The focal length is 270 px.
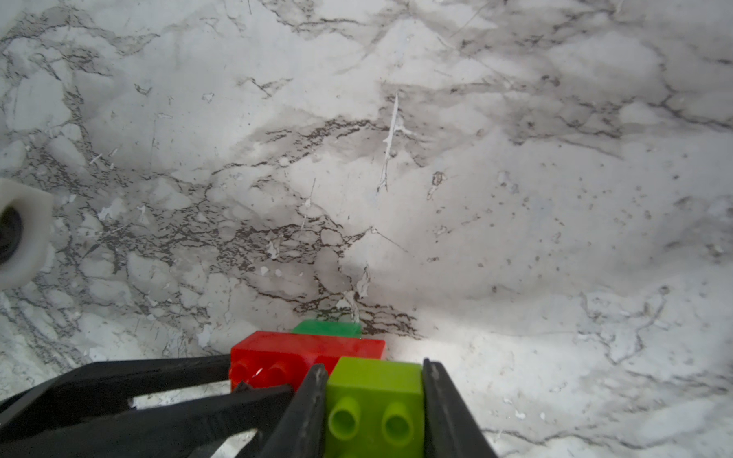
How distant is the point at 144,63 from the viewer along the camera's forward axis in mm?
174

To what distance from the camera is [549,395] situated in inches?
4.99

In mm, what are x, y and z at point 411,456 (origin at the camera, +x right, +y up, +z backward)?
(12, -57, -75)

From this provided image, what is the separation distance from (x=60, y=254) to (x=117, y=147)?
0.08 meters

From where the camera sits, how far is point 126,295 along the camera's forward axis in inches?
6.95

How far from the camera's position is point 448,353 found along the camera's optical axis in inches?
5.35

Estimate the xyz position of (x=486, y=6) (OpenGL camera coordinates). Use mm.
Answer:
(59, 102, -132)

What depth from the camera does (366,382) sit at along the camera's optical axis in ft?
0.26

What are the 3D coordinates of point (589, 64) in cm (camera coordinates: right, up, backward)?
(10.2, 7.0, -12.3)

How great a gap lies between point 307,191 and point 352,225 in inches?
1.24

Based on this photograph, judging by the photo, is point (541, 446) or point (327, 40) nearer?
point (541, 446)

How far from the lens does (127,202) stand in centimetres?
17.7

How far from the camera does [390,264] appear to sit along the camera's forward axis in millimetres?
142

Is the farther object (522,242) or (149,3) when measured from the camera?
(149,3)

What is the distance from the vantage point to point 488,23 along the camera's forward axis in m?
0.13

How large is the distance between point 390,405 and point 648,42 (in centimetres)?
17.5

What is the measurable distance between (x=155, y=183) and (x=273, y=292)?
0.10 meters

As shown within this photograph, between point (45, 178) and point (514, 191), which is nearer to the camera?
point (514, 191)

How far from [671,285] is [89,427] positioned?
0.21 m

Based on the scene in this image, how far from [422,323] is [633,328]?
91mm

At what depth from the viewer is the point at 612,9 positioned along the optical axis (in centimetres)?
12.1
